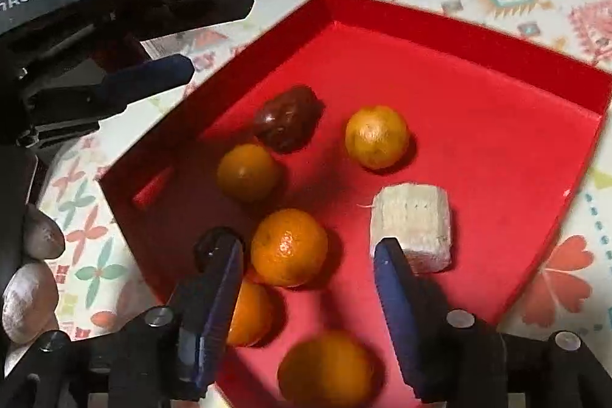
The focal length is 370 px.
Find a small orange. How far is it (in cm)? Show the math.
Pixel: (289, 246)
Opposite edges: (289, 209), (289, 286)
Apparent size = 286 - 209 = 77 px
Actual size ≈ 3.4 cm
Distance from the camera = focal length * actual size / apparent size = 370 * 3.4 / 77 = 16.3 cm
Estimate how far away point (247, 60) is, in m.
0.273
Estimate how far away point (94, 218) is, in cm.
26.3
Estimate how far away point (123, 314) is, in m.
0.196
